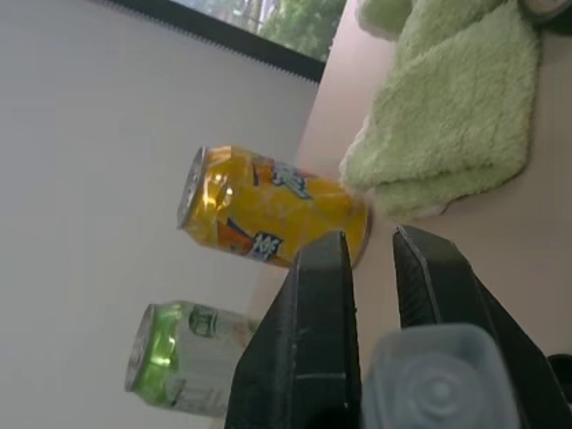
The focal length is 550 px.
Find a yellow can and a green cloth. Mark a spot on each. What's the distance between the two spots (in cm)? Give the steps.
Yellow can: at (253, 206), depth ≈ 28.1 cm
Green cloth: at (443, 138), depth ≈ 23.0 cm
Difference across the image ≈ 9.1 cm
Depth difference = 28.1 - 23.0 = 5.1 cm
Total distance = sqrt(difference across the image^2 + depth difference^2) = sqrt(9.1^2 + 5.1^2) = 10.4 cm
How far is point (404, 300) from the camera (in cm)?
8.3
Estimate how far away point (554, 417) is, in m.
0.062
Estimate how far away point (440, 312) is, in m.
0.071
